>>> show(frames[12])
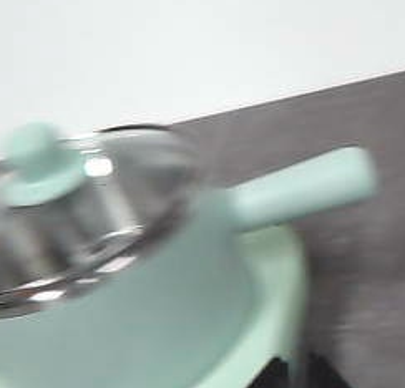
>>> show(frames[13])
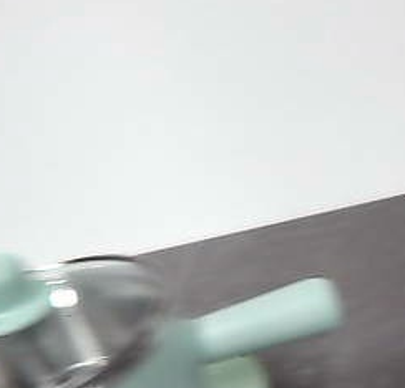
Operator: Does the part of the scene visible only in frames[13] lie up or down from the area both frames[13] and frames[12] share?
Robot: up
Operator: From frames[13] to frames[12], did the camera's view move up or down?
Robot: down
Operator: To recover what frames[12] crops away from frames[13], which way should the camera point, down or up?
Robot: up
